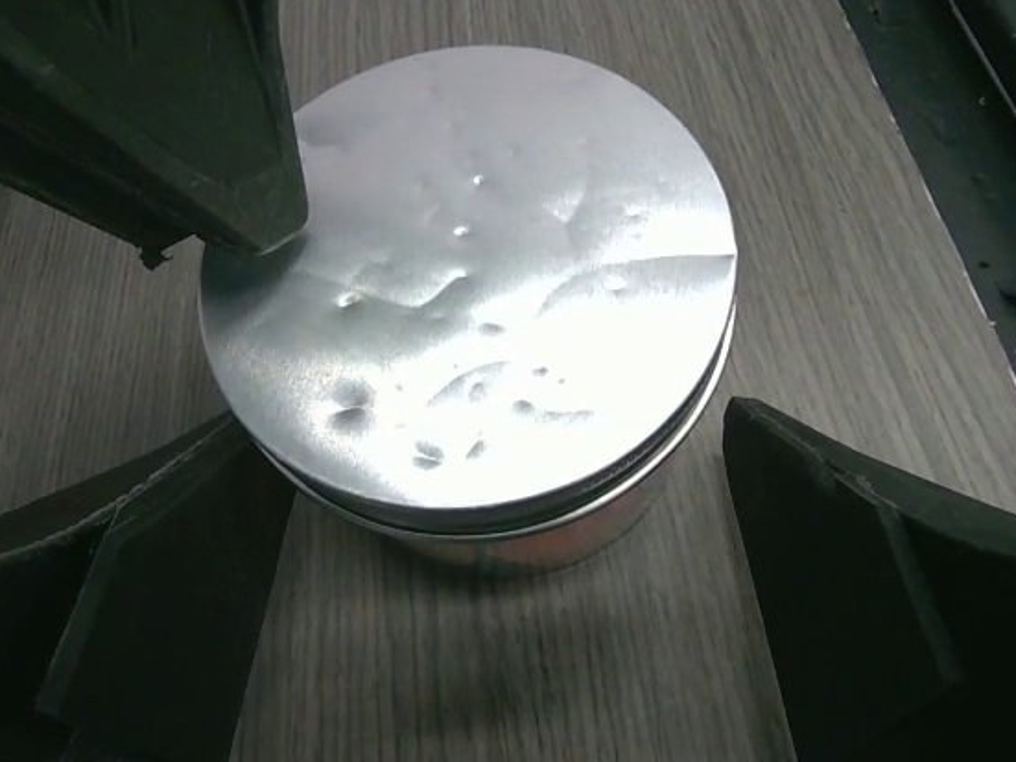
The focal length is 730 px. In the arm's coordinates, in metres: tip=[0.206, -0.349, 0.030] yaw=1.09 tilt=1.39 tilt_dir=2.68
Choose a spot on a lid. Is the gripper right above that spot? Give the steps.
Lid: pixel (496, 305)
Where the gripper would land: (512, 411)
Offset right in the image ≈ 0.005 m, after correcting for the viewing angle (in raw pixels, the point is left of the landing spot)
Offset up in the image ≈ -0.004 m
Image right, in the arm's axes = (cos(yaw), sin(yaw)) = (cos(1.09), sin(1.09)) = (0.462, 0.887)
Image up, in the arm's axes = (-sin(yaw), cos(yaw)) = (-0.887, 0.462)
Move = offset right × image right + offset up × image up = 0.005 × (0.462, 0.887) + (-0.004) × (-0.887, 0.462) = (0.006, 0.003) m
Goal = tip + move = (0.206, -0.349) + (0.006, 0.003) = (0.212, -0.346) m
Distance to move = √(0.006² + 0.003²) = 0.007 m
Lined up (within 0.02 m)? 0.007 < 0.02, so yes
